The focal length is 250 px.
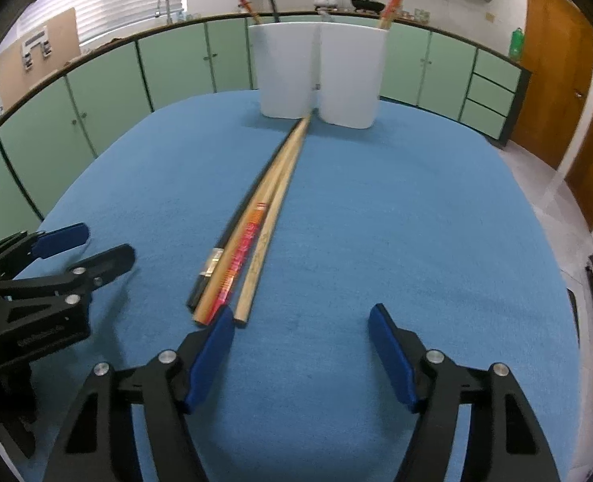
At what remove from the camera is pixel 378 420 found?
87 mm

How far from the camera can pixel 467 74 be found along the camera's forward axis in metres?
1.142

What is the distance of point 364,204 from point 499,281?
0.119 meters

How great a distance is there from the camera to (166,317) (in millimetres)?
122

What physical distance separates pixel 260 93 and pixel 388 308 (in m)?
0.271

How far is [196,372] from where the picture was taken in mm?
67

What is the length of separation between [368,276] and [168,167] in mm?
215

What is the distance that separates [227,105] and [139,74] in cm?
117.9

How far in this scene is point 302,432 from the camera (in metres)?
0.086

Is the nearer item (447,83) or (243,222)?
(243,222)

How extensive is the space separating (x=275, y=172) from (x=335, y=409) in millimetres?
172

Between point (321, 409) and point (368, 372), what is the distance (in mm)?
30

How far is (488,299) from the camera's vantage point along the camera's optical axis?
12.2 centimetres

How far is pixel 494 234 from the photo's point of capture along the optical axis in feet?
0.515

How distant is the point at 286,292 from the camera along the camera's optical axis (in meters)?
0.133

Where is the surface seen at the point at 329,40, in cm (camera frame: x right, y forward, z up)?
(3.1, 17.9, 19.8)

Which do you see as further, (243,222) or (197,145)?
(197,145)

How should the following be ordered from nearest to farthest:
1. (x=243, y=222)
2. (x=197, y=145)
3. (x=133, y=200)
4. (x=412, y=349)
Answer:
(x=412, y=349) → (x=243, y=222) → (x=133, y=200) → (x=197, y=145)

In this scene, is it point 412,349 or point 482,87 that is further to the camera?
point 482,87

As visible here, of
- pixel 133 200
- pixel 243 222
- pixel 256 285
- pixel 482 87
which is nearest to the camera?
pixel 256 285

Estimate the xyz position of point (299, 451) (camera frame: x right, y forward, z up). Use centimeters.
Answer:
(0.0, 8.0, -9.4)

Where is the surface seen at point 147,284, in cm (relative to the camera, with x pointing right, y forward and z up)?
(-9.7, 13.6, -2.7)

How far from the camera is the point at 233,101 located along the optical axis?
0.335 m
